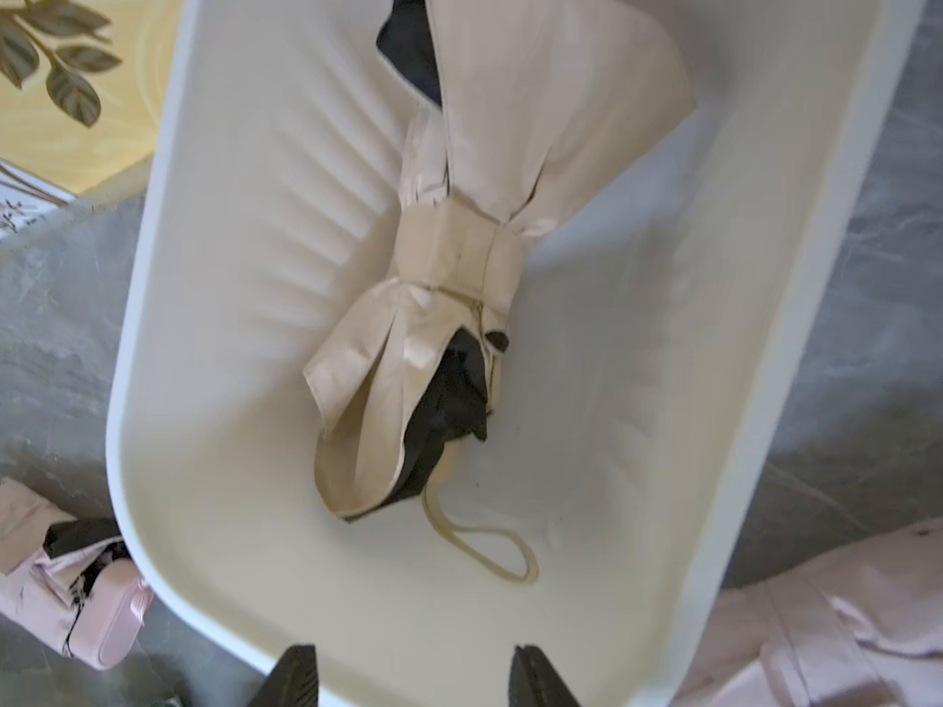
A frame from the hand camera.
> what's the in-plane offset to the storage box located at column 122, row 451 from the tool tip's line
3.6 inches to the left, 0.5 inches up.
> How deep is the storage box located at column 122, row 451 relative to the fingertips, in the gripper's pointing direction?
2.4 inches.
